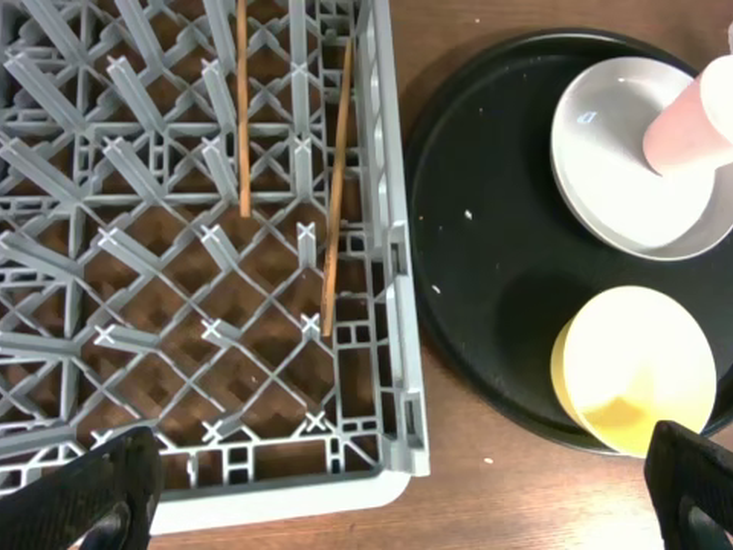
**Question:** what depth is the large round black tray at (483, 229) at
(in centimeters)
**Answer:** Roughly 39.7 cm.

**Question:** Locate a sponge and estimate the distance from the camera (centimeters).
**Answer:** I'd need a view that shows the sponge, and this one doesn't.

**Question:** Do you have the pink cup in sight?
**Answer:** Yes.

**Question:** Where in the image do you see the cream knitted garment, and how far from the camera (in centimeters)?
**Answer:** I don't see a cream knitted garment.

